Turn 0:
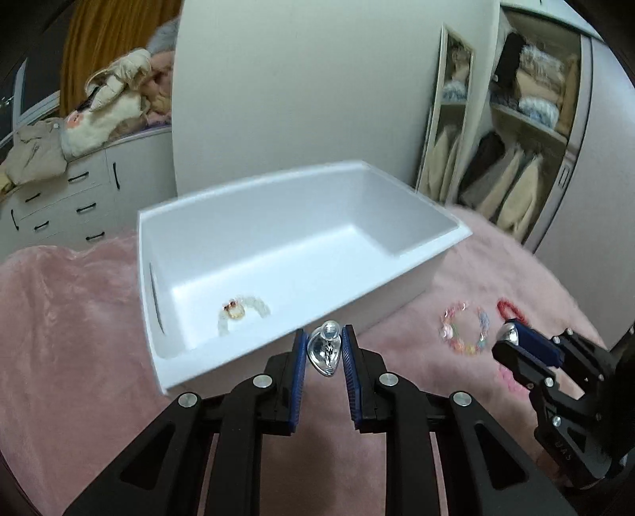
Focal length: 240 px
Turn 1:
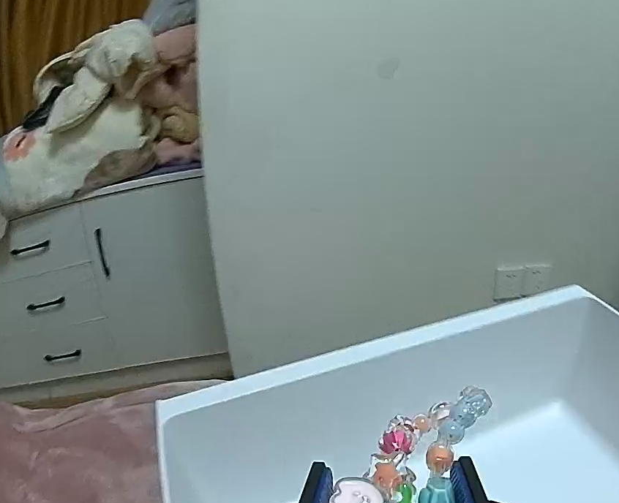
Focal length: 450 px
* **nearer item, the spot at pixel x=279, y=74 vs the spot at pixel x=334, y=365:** spot at pixel x=334, y=365
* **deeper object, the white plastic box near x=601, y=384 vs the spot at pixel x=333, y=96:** spot at pixel x=333, y=96
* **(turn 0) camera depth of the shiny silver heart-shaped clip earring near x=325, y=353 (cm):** 11.8
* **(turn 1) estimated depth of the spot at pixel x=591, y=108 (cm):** 92.0
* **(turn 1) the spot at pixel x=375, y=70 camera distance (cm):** 75.7
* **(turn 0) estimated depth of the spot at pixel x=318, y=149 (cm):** 95.1
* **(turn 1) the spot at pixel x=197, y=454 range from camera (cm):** 21.9
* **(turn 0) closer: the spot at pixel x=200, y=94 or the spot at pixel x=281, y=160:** spot at pixel x=200, y=94
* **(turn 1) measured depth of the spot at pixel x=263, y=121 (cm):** 76.1
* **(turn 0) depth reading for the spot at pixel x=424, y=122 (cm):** 106.5
